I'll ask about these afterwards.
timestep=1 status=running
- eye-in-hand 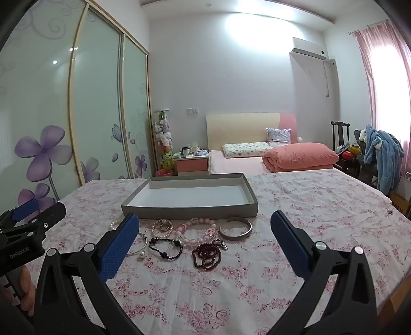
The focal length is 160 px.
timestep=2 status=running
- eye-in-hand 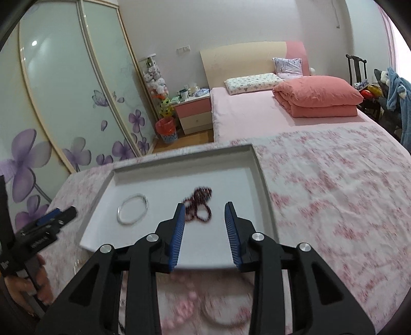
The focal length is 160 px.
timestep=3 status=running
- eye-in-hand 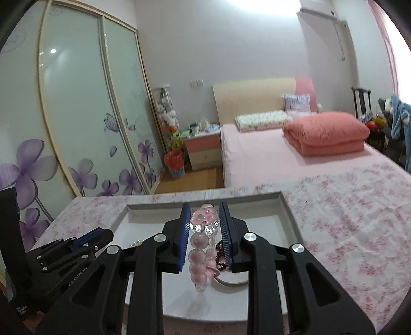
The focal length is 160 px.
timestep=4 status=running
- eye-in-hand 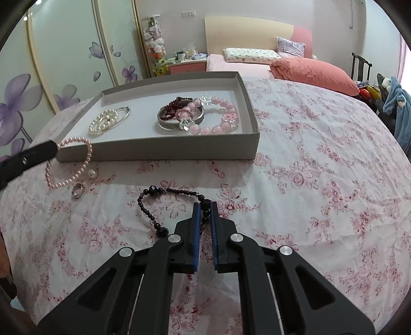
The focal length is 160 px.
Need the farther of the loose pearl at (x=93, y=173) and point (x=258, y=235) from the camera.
loose pearl at (x=93, y=173)
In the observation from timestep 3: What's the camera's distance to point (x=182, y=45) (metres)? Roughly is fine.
1.7
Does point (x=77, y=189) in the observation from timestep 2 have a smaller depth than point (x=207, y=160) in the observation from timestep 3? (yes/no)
yes
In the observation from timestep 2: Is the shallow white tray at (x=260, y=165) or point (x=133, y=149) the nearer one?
shallow white tray at (x=260, y=165)
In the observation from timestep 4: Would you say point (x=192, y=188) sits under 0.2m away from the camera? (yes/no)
yes
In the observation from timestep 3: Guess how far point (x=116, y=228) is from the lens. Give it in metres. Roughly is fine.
0.3
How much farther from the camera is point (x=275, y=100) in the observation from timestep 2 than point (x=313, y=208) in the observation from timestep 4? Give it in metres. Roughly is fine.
1.1
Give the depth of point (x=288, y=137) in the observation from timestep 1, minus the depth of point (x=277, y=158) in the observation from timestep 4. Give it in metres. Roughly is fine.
2.1
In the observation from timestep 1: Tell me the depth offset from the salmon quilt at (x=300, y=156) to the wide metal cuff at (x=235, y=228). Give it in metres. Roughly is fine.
-0.9
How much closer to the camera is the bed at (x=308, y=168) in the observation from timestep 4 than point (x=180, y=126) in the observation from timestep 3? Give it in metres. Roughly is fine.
2.1
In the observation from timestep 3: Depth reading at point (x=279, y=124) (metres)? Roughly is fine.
1.6
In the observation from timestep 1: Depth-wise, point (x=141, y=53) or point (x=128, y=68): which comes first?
point (x=128, y=68)
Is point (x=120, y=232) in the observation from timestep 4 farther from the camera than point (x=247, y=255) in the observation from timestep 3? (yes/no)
yes
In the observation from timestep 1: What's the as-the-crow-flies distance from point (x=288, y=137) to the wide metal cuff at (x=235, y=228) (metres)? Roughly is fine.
2.4
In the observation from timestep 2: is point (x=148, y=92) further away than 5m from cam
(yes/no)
no
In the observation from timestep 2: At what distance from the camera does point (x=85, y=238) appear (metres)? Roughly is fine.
0.2
